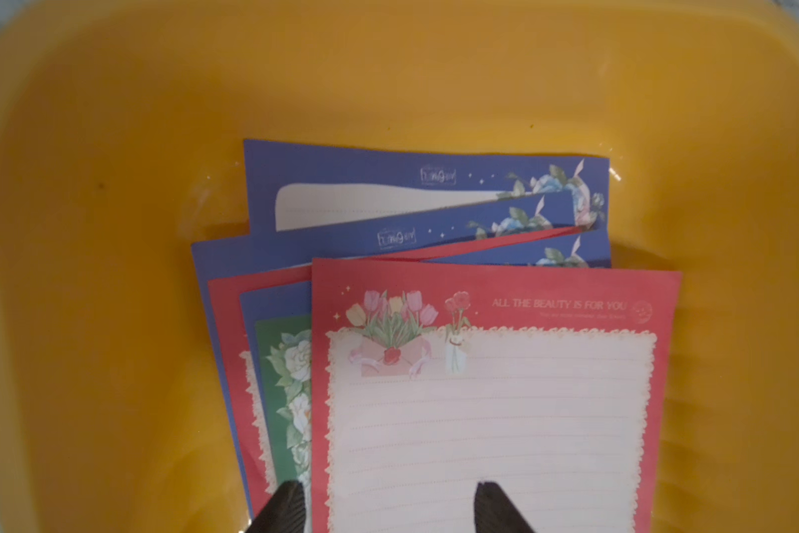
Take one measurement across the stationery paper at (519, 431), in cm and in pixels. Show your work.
True span: about 16.9 cm
Edges: (313, 428), (658, 434)
Apparent span = sqrt((658 - 313)^2 + (434 - 428)^2) = 345 px
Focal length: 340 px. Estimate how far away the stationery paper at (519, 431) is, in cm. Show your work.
Distance = focal length * true span / apparent span = 340 * 16.9 / 345 = 16.7 cm
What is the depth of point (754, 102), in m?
0.112
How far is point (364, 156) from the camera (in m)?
0.134
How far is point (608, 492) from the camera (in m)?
0.169
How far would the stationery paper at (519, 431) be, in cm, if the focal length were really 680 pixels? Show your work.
Distance = focal length * true span / apparent span = 680 * 16.9 / 345 = 33.3 cm
